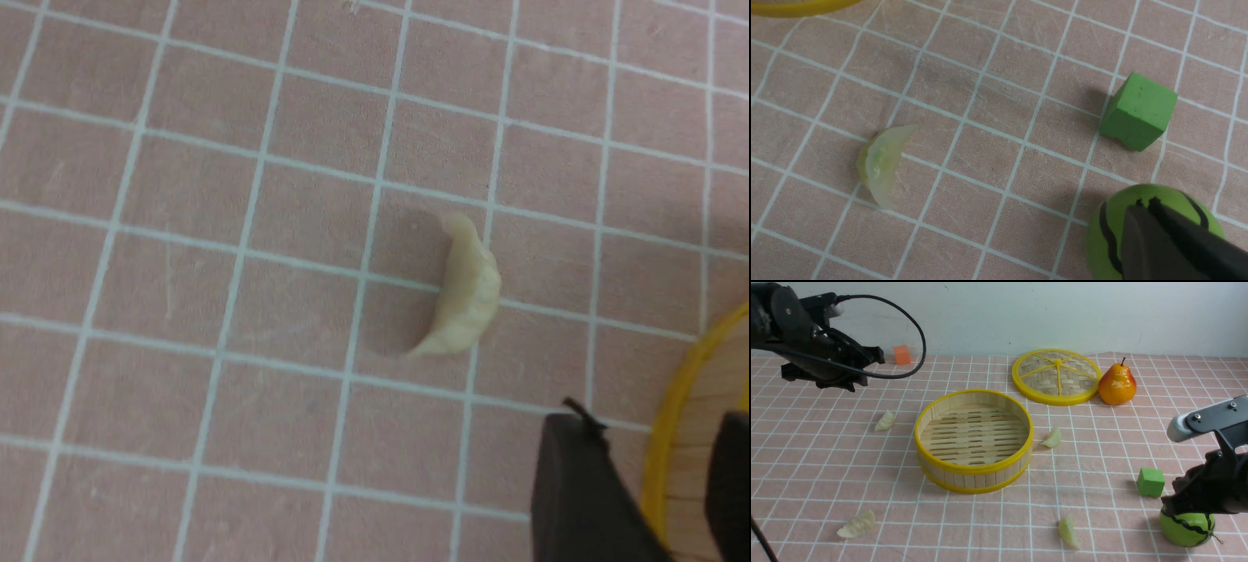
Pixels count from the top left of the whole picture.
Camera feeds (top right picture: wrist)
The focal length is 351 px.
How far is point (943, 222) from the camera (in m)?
0.242
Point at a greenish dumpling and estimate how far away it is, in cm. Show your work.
Location: (881, 165)
Opposite edges: (859, 152), (897, 165)
Apparent size = sqrt((897 - 859)^2 + (165 - 152)^2) = 40 px
Physical size: about 2.6 cm
Distance = focal length * physical size / apparent size = 351 * 2.6 / 40 = 22.8 cm
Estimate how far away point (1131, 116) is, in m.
0.229
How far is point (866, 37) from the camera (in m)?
0.275
